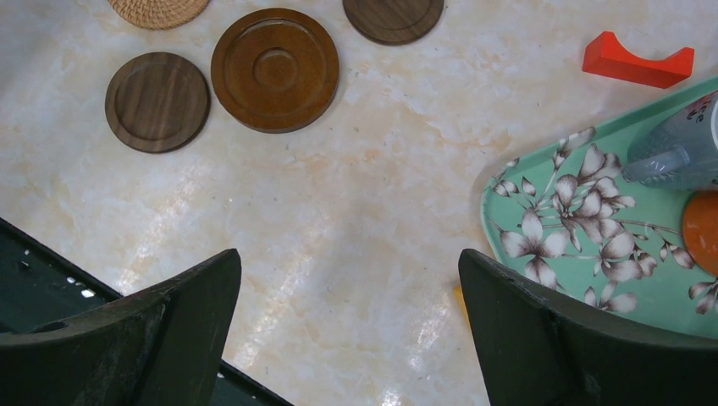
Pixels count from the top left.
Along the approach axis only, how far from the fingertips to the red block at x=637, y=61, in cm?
20.1 cm forward.

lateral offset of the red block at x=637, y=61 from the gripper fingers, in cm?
Just about 23.2 cm right.

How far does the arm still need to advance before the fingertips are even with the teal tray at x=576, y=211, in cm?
Close to 11.2 cm.

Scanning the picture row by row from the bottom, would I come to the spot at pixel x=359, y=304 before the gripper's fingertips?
Yes.

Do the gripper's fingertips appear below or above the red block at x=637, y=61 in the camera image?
The gripper's fingertips appear below the red block at x=637, y=61 in the camera image.

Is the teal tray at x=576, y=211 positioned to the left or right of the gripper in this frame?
The answer is right.

